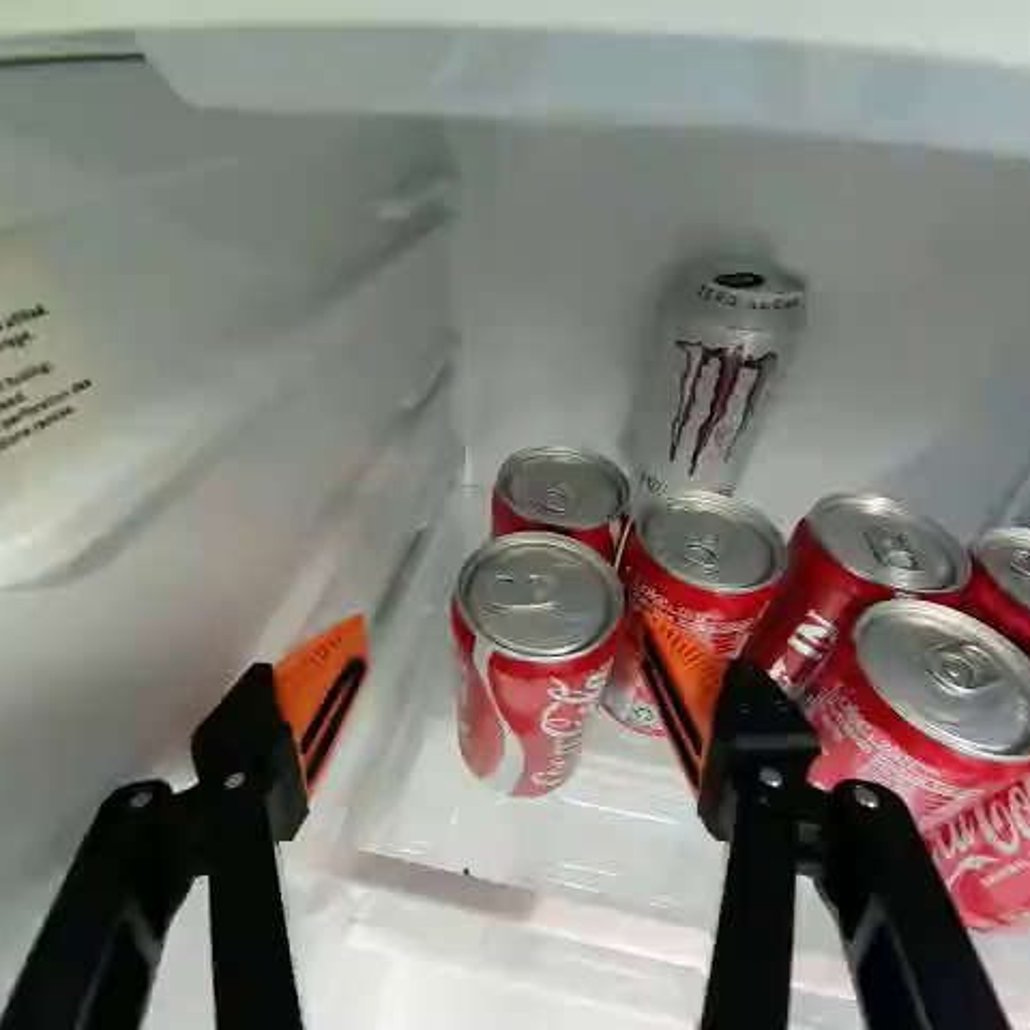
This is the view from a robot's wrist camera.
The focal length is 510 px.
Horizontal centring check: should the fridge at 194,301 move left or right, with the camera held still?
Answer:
right
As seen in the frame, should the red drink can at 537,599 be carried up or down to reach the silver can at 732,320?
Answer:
up
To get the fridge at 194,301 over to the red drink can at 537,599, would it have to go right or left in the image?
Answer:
right
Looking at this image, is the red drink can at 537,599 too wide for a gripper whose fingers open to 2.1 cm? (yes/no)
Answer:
yes
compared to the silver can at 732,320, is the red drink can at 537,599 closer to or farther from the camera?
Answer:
closer
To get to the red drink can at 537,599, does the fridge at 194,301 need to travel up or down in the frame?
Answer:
down
